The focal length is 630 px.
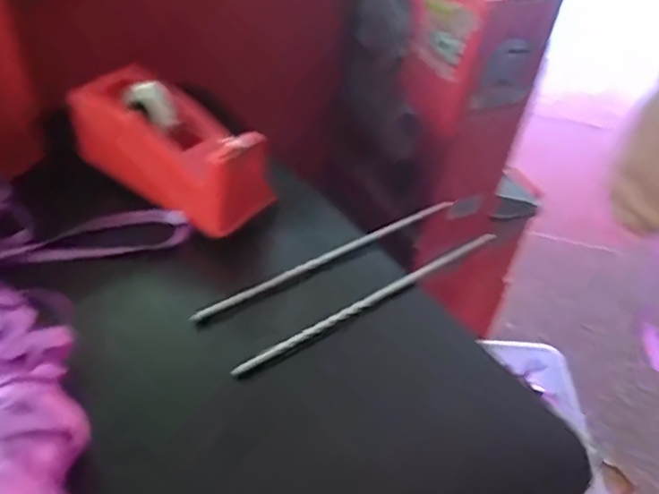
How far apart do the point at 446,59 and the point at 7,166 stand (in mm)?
394

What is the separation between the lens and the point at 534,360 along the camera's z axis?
861 millimetres

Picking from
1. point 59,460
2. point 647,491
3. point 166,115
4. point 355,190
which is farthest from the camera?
point 647,491

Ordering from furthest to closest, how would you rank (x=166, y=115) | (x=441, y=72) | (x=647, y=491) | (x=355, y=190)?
(x=647, y=491), (x=355, y=190), (x=441, y=72), (x=166, y=115)

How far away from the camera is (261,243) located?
0.477 m

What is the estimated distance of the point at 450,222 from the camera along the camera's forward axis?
745 mm

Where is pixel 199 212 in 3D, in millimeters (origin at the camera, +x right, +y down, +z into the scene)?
(-92, -24, 442)

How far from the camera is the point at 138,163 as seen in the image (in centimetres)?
44.7

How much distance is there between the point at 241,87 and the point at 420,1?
0.682ft

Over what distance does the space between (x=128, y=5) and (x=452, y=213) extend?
41.3 cm

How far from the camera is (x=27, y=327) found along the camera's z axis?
1.122ft

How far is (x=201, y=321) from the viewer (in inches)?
15.91

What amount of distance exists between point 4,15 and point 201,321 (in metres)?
0.263

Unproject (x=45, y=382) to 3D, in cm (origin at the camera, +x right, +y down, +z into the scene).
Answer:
(-14.7, 7.0, 32.6)

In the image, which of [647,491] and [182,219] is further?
[647,491]

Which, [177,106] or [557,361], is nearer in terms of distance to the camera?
[177,106]

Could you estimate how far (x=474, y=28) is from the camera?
0.551 metres

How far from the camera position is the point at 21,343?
334mm

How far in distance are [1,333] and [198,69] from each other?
0.385 meters

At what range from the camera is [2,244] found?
42.6 cm

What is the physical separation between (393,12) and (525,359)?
49.0 cm

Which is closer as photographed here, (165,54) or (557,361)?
(165,54)

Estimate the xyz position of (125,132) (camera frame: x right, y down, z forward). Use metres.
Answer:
(-0.146, -0.082, 0.451)
